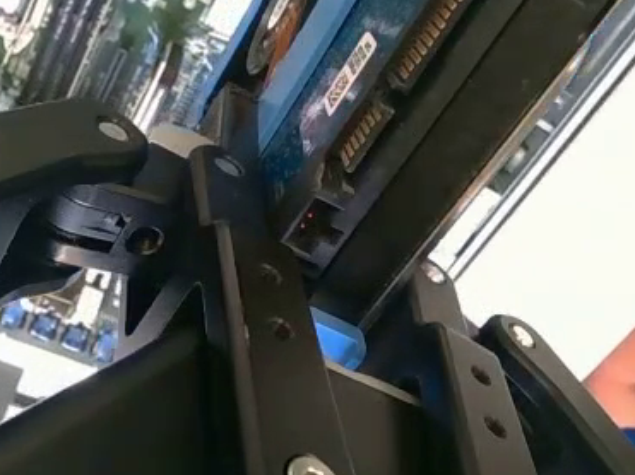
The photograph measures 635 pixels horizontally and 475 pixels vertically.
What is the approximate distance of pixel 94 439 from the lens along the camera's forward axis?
68 mm

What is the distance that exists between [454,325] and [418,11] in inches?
2.06

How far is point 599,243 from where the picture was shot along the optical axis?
0.61m

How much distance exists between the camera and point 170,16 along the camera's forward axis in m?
0.44

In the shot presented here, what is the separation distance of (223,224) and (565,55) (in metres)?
0.05

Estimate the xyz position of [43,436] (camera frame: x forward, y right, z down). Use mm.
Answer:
(65, -26, 19)

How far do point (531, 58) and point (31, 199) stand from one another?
0.239 feet

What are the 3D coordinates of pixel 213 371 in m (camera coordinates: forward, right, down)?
(0.080, -0.012, 0.016)

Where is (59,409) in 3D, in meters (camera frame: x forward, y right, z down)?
(0.069, -0.026, 0.018)

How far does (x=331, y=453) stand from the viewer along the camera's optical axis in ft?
0.24

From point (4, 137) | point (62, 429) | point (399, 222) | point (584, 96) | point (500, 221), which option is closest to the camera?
point (62, 429)

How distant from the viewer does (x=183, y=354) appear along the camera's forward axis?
0.08 metres

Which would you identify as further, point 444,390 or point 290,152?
point 290,152

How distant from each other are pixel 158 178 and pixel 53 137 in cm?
2.1

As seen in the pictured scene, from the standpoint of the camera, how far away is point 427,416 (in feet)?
0.32

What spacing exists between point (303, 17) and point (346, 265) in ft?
0.22

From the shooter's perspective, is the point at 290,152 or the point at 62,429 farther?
the point at 290,152

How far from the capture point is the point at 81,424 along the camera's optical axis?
0.07 metres

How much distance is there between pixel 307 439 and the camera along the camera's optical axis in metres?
0.07

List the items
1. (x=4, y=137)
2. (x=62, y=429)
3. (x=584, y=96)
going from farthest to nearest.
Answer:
1. (x=584, y=96)
2. (x=4, y=137)
3. (x=62, y=429)

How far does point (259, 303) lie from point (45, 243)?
3.8 cm

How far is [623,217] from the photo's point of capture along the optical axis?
1.956 feet

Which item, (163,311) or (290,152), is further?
(290,152)
